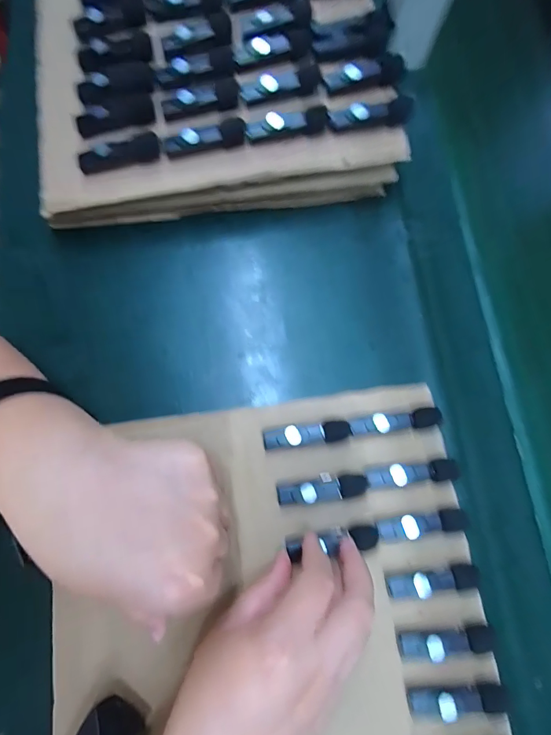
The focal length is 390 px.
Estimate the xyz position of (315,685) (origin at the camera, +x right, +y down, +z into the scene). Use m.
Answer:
(0.020, 0.163, 0.197)

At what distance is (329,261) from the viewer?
1.096 feet

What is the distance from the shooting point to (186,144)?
0.301 meters

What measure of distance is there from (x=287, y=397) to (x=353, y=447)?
0.064 metres

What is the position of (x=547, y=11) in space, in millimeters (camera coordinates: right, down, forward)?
(298, -390, 422)

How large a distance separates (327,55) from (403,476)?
1.117ft

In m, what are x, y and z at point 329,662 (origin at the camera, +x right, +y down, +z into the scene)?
(0.028, 0.155, 0.203)

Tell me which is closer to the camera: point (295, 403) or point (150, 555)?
point (150, 555)

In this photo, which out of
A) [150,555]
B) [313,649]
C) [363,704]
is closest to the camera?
[150,555]

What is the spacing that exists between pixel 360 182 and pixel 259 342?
159mm

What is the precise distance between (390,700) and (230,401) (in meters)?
0.229

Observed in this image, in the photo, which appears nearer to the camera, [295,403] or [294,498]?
[294,498]

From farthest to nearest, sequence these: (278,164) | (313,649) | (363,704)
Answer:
(278,164)
(363,704)
(313,649)

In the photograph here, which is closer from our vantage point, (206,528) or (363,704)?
(206,528)

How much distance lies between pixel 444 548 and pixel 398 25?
0.404 m

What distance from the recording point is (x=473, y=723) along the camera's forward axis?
247 millimetres

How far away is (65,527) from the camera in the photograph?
178mm

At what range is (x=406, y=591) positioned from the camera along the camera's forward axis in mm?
263

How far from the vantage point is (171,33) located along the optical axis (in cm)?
32.2

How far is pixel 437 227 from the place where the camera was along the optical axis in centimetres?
34.3

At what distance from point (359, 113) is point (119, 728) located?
17.48 inches

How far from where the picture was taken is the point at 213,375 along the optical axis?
31.1cm

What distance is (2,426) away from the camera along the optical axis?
19.9 cm
